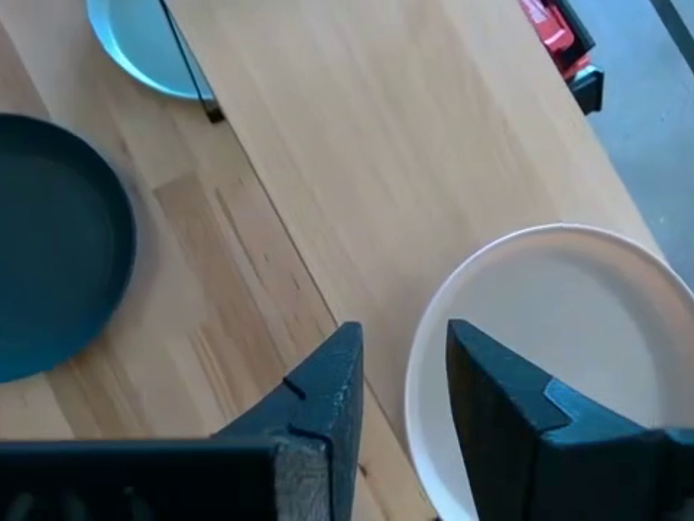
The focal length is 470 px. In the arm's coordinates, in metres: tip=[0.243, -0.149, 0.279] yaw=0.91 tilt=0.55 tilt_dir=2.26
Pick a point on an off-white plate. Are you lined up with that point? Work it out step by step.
Off-white plate: pixel (564, 290)
Going straight down, the gripper lands at: (346, 341)
Offset right in the picture ~ 0.128 m
Offset up in the picture ~ 0.030 m
Picture right, in the arm's axes = (cos(yaw), sin(yaw)) = (cos(0.91), sin(0.91)) = (0.614, 0.790)
Picture up, in the arm's axes = (-sin(yaw), cos(yaw)) = (-0.790, 0.614)
Move = offset right * picture right + offset up * picture up = 0.128 * (0.614, 0.790) + 0.030 * (-0.790, 0.614) = (0.055, 0.120) m
Target = tip + move = (0.243, -0.149) + (0.055, 0.120) = (0.298, -0.029) m
Length of the move = sqrt(0.055**2 + 0.120**2) = 0.132 m
Lined up (within 0.02 m)? 0.132 >= 0.02, so no
